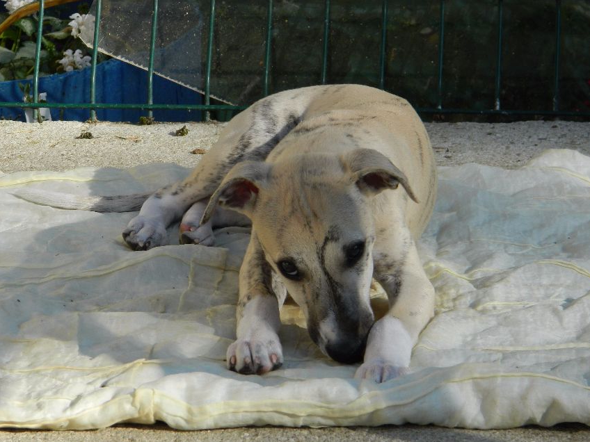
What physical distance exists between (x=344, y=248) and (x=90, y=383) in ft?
3.27

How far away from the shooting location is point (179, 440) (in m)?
2.65

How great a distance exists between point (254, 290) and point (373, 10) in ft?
13.5

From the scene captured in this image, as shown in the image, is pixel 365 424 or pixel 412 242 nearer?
pixel 365 424

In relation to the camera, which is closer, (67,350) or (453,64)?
(67,350)

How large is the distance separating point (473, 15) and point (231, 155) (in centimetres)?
314

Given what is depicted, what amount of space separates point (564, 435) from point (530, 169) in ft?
8.86

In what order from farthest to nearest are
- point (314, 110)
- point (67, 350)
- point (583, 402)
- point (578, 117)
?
point (578, 117) → point (314, 110) → point (67, 350) → point (583, 402)

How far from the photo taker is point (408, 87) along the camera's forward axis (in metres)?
6.97

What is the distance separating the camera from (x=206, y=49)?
7.02m

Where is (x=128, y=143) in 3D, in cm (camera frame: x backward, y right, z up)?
(-623, -122, 57)

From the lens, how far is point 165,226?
4592mm

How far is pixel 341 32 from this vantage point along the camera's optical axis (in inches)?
275

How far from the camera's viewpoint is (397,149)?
3877mm

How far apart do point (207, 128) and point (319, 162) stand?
3.50 m

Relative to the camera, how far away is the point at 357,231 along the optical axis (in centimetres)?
308

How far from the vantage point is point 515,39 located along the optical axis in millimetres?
6892

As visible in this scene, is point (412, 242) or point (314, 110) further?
point (314, 110)

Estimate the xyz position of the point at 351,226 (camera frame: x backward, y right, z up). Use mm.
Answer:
(-3071, 204, -21)

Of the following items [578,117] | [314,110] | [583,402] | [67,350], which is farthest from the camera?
[578,117]

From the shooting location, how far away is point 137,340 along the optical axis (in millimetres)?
3265

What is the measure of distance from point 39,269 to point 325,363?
164cm

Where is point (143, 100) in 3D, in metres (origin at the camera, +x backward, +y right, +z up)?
(-7.27, -1.29, 1.03)
